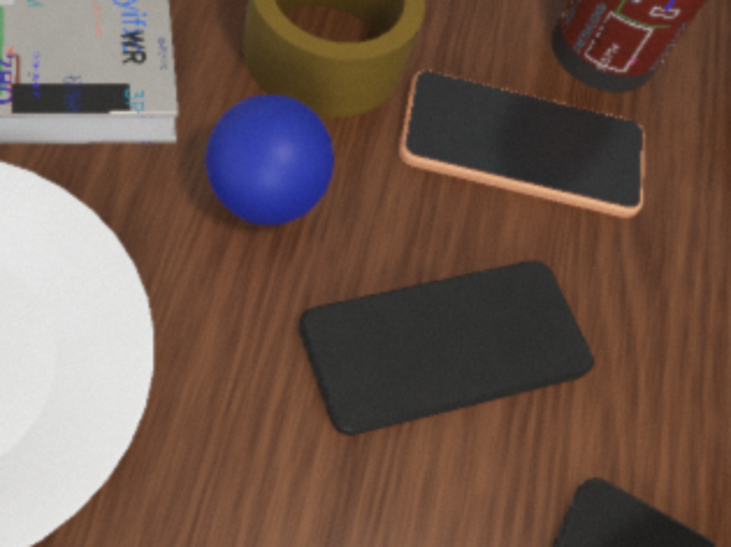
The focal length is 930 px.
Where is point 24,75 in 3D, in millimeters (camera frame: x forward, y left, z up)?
(494, 185, 108)

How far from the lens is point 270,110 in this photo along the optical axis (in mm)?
462

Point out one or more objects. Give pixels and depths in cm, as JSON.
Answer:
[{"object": "phone", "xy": [523, 144], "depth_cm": 56.2}]

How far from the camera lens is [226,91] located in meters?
0.547

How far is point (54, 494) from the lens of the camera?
0.392m

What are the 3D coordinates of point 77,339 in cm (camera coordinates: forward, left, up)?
(44.0, 14.1, -3.2)

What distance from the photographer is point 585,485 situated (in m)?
0.461

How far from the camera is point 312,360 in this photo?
464 mm

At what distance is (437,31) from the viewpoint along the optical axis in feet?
1.988

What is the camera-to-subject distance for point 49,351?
0.438m

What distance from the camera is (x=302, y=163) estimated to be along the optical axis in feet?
1.508
